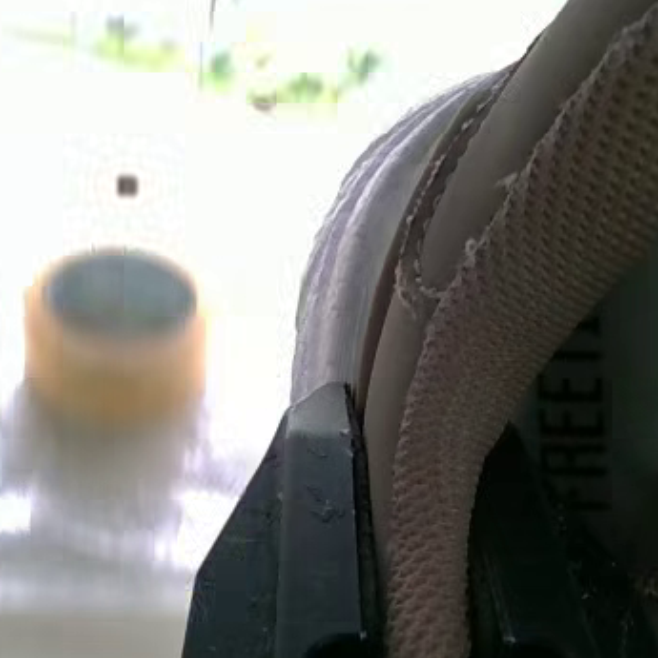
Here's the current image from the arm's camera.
A grasp on the tape roll at (113, 319) requires a jaw opening of about 0.09 m.
The estimated depth of the shoe at (632, 250) from the camera is 0.06 m.
